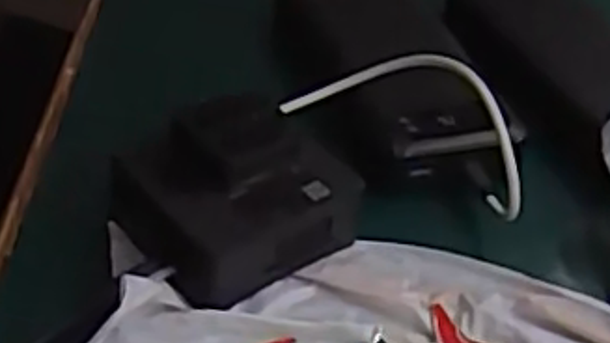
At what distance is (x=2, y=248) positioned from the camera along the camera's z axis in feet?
1.377

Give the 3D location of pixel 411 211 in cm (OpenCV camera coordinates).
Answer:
(4.5, 1.7, 45.3)

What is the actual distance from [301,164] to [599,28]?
0.208m

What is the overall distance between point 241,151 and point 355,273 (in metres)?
0.067

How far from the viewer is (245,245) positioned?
15.67 inches

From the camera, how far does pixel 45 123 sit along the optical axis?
18.80 inches

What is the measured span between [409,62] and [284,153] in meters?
0.072

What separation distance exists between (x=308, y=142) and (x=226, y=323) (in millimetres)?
79

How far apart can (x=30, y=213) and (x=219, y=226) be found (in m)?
0.090

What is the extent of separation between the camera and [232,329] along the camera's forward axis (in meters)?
0.398

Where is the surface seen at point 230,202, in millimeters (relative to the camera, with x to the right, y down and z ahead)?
(-29, 12, 410)

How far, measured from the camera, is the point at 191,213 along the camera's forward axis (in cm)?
39.7

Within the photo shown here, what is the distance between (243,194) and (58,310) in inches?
3.16

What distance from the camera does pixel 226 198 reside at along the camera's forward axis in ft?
1.344

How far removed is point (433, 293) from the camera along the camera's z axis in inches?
16.40

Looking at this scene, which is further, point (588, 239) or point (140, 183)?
point (588, 239)

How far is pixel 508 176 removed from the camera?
437 millimetres

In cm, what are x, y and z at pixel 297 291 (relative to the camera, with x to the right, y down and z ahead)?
(-0.3, 4.6, 41.8)

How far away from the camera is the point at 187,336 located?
1.297 feet
